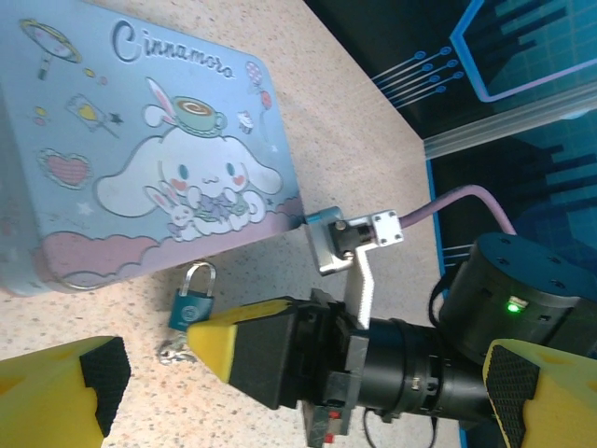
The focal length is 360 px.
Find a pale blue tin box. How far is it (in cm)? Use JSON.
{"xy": [139, 159], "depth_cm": 17.3}
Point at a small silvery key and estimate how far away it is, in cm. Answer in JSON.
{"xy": [173, 353], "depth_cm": 24.0}
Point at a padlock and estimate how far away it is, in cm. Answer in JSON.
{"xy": [192, 301], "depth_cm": 23.5}
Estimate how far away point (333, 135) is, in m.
0.50
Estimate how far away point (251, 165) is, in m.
0.24
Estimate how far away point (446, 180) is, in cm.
85.9
